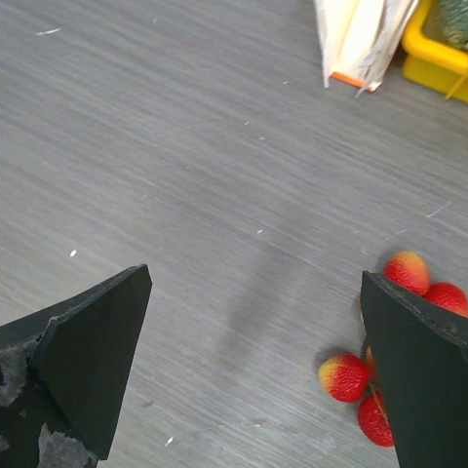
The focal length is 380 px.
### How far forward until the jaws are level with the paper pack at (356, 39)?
Roughly 26.6 centimeters ahead of the tips.

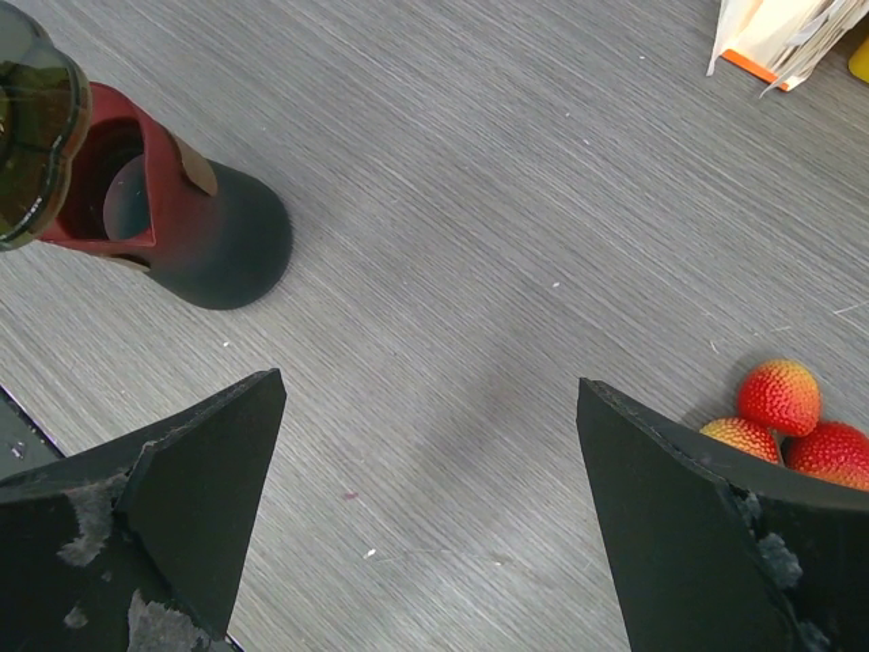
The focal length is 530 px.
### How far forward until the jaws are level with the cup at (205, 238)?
Roughly 12.2 centimeters ahead of the tips.

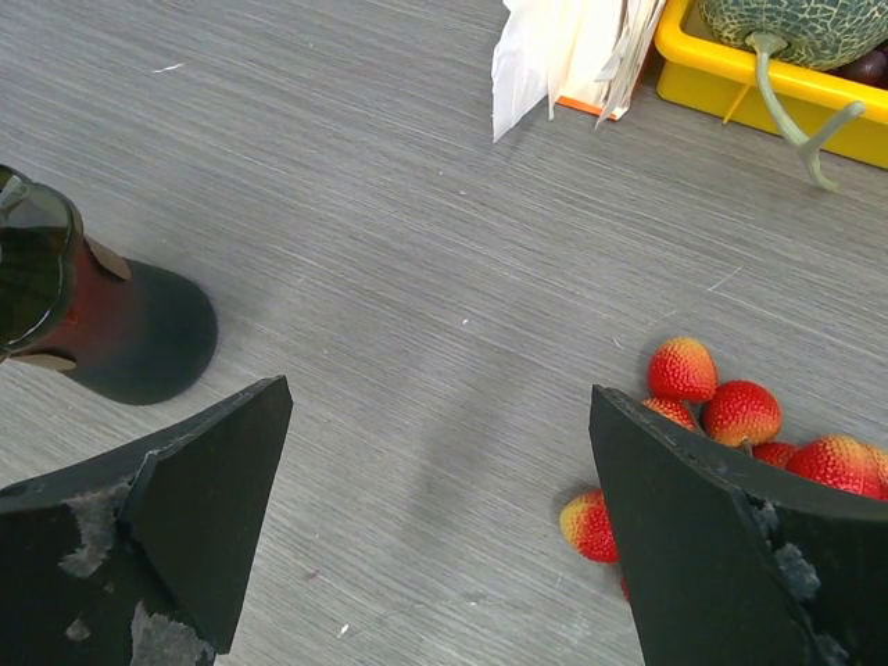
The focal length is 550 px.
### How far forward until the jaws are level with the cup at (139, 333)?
Roughly 10.6 centimeters ahead of the tips.

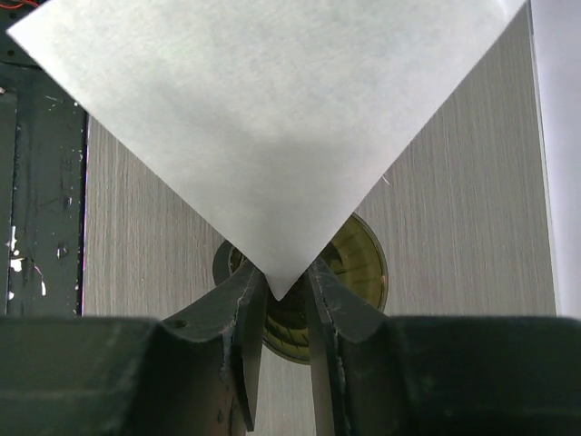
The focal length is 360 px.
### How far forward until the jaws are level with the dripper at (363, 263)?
Roughly 5.8 centimeters ahead of the tips.

